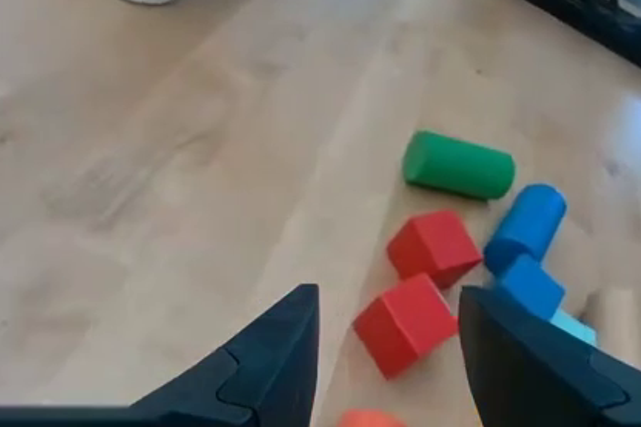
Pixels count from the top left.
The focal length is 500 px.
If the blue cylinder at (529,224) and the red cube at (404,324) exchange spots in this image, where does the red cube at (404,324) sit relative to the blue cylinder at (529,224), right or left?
right

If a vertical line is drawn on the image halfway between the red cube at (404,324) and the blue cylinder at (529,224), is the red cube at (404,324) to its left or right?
left

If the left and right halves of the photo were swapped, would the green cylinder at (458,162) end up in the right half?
no

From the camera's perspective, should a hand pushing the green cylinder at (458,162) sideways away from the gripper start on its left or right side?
left

